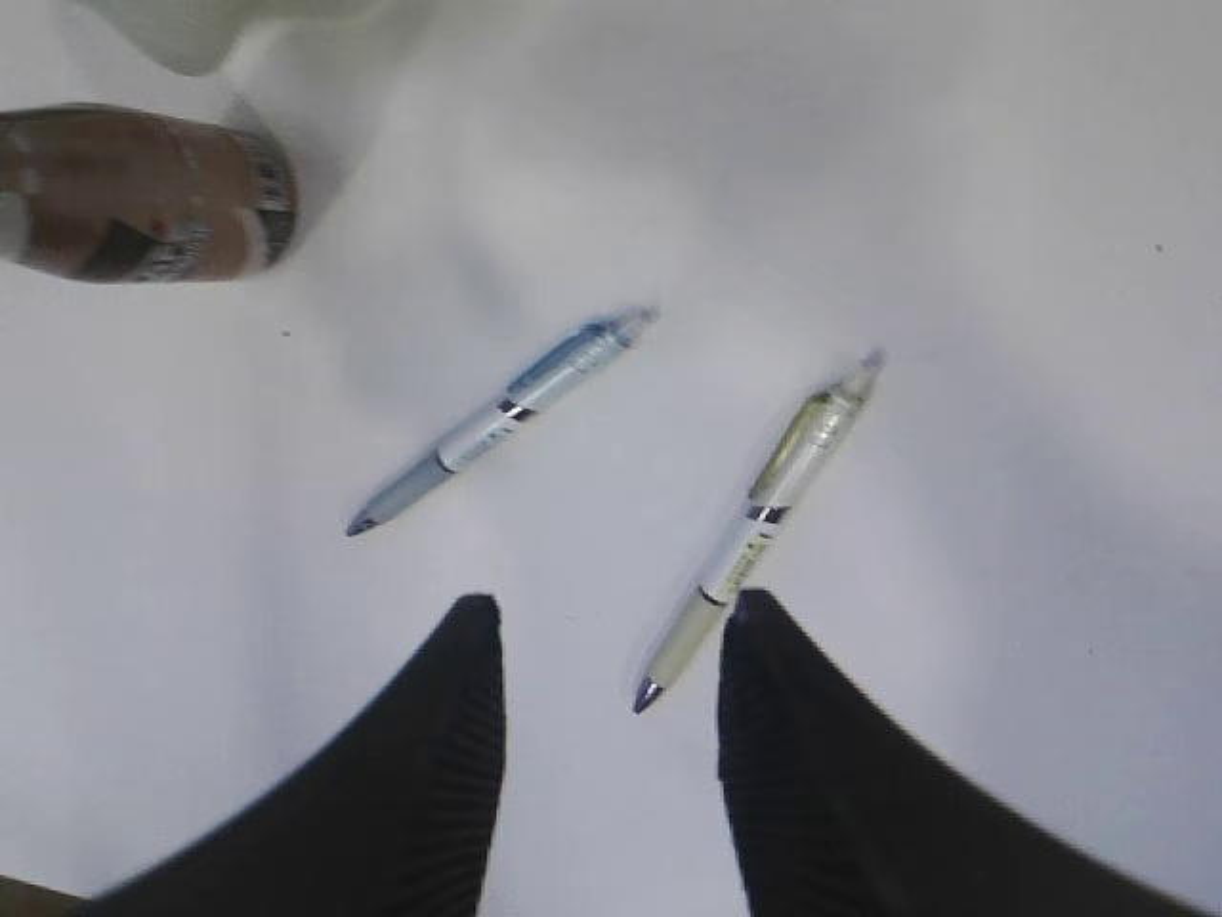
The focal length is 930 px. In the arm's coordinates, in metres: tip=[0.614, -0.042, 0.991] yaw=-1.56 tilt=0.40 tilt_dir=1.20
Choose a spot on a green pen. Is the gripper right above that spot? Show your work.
Green pen: pixel (758, 530)
Going straight down, the gripper lands at: (825, 336)
Error right in the image ≈ -0.015 m
Error up in the image ≈ -0.063 m
Image right, in the arm's axes = (cos(yaw), sin(yaw)) = (cos(-1.56), sin(-1.56)) = (0.011, -1.000)
Image up, in the arm's axes = (-sin(yaw), cos(yaw)) = (1.000, 0.011)
Move = error right · image right + error up · image up = -0.015 · (0.011, -1.000) + (-0.063) · (1.000, 0.011) = (-0.063, 0.014) m
Target = tip + move = (0.614, -0.042) + (-0.063, 0.014) = (0.551, -0.028) m
Distance to move = √((-0.063)² + 0.014²) = 0.065 m
Lined up (within 0.02 m)? 0.065 ≥ 0.02, so no
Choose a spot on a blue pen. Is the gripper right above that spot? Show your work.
Blue pen: pixel (501, 423)
Going straight down, the gripper lands at: (825, 336)
Error right in the image ≈ -0.111 m
Error up in the image ≈ -0.037 m
Image right, in the arm's axes = (cos(yaw), sin(yaw)) = (cos(-1.56), sin(-1.56)) = (0.011, -1.000)
Image up, in the arm's axes = (-sin(yaw), cos(yaw)) = (1.000, 0.011)
Move = error right · image right + error up · image up = -0.111 · (0.011, -1.000) + (-0.037) · (1.000, 0.011) = (-0.038, 0.111) m
Target = tip + move = (0.614, -0.042) + (-0.038, 0.111) = (0.576, 0.069) m
Distance to move = √((-0.038)² + 0.111²) = 0.117 m
Lined up (within 0.02 m)? 0.117 ≥ 0.02, so no
